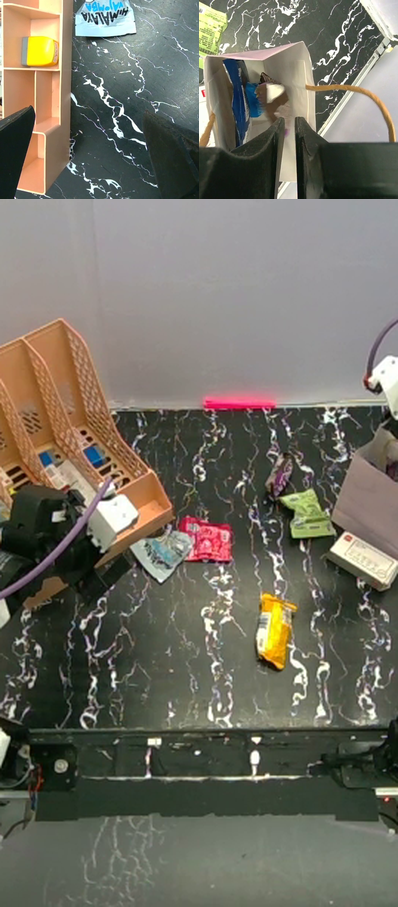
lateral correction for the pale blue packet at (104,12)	right
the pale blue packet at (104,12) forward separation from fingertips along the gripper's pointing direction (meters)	0.17
